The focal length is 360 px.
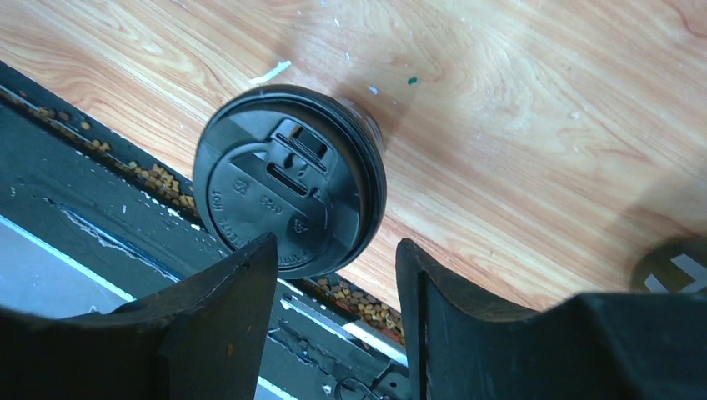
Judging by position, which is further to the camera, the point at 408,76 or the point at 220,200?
the point at 408,76

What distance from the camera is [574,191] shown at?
0.736 ft

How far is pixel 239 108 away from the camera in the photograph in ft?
0.465

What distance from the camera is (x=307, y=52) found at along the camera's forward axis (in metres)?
0.231

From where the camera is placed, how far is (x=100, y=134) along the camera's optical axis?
1.047ft

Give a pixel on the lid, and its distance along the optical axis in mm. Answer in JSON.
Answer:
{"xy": [288, 179], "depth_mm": 146}

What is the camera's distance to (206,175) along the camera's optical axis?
15.5 centimetres

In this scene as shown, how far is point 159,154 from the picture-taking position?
0.942 feet

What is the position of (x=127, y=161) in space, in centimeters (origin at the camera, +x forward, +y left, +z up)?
(32.2, 20.1, 3.3)

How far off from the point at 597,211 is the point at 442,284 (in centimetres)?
19.2

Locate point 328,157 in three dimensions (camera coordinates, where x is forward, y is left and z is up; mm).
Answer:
(135, 8, 15)

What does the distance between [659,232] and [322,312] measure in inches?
9.73

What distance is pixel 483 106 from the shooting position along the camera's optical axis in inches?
8.61

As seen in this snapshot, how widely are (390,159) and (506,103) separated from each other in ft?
0.260

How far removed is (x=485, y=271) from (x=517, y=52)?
148mm

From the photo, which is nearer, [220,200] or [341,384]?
[220,200]

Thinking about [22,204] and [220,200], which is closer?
[220,200]

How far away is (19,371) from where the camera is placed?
38mm
